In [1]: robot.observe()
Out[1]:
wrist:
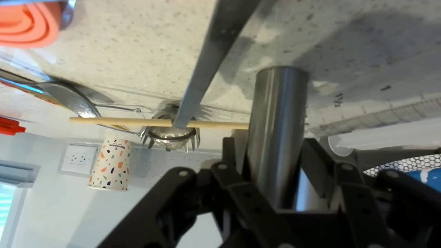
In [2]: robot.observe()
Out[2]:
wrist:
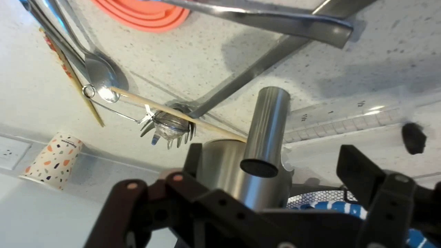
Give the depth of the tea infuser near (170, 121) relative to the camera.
29.6 centimetres
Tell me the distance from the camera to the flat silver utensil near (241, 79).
21.3 centimetres
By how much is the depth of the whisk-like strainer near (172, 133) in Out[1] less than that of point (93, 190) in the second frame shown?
39.1 centimetres
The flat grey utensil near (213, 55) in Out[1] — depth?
10.5 centimetres
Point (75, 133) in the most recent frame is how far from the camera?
53.5 centimetres
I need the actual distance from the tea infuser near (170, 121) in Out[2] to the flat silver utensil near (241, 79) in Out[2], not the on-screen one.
11.8 centimetres
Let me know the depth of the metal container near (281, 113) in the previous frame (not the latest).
13.9 centimetres
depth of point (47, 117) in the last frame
48.9 centimetres
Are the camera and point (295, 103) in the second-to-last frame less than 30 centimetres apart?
yep
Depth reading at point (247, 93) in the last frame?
26.0 centimetres
